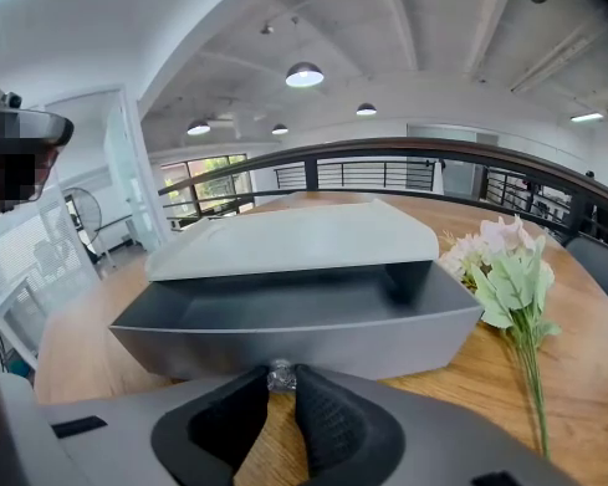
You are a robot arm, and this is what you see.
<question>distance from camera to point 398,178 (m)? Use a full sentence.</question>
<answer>The depth of point 398,178 is 5.227m.</answer>
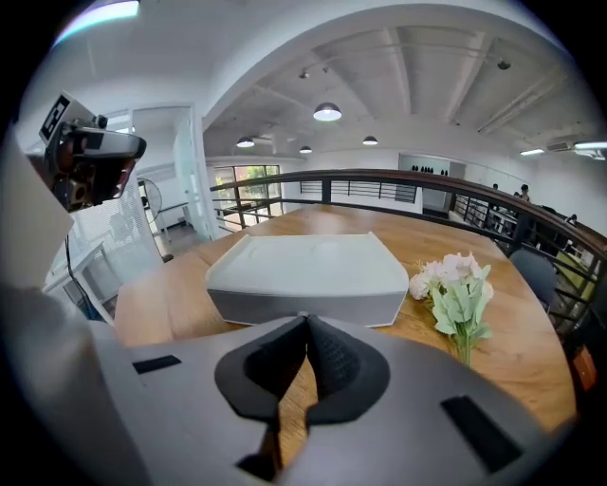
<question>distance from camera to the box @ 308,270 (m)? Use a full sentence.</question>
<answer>The depth of the box @ 308,270 is 0.187m.</answer>
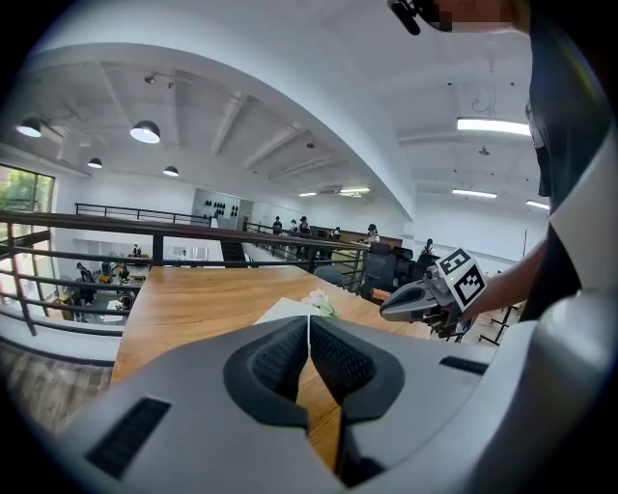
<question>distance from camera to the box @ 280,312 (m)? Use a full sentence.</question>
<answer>The depth of the box @ 280,312 is 0.415m.</answer>
